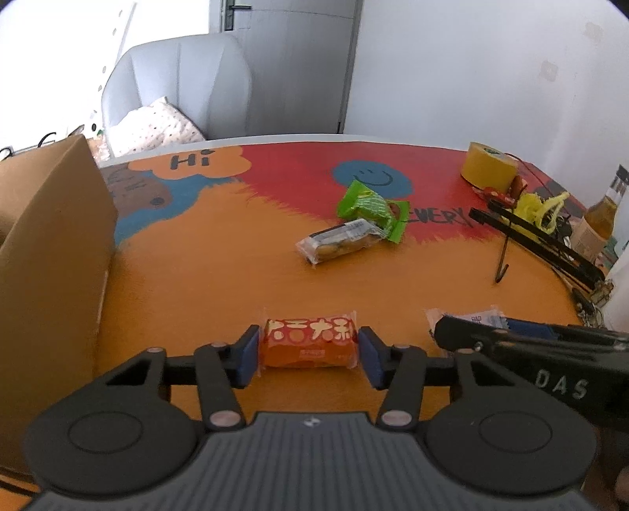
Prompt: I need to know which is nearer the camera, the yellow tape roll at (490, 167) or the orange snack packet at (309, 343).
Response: The orange snack packet.

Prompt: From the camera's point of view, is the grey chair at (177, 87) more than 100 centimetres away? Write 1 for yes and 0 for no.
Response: 0

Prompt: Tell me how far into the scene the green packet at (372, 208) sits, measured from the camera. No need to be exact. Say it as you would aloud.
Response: Twenty-three centimetres.

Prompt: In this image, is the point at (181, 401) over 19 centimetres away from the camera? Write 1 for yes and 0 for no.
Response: 0

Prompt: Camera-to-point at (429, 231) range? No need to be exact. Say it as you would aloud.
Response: Twenty-six centimetres.

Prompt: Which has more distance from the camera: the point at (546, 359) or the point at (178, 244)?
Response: The point at (178, 244).

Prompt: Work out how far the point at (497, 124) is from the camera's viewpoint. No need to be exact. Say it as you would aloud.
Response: Sixty-seven centimetres.

